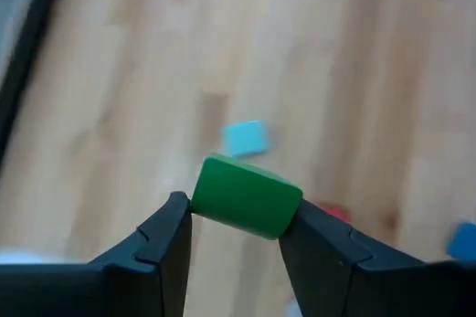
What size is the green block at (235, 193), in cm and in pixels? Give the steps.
Physical size ~ 3.0 cm
Endpoints: (197, 180), (294, 213)
Size in pixels = sqrt((294 - 197)**2 + (213 - 180)**2) = 102 px
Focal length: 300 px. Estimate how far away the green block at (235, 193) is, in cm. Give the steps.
Depth = focal length * physical size / size in pixels = 300 * 3.0 / 102 = 8.8 cm
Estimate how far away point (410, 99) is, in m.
0.279
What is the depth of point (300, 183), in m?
0.280
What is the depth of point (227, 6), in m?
0.316
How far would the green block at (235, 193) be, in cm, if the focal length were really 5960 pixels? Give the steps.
Depth = focal length * physical size / size in pixels = 5960 * 3.0 / 102 = 175.3 cm
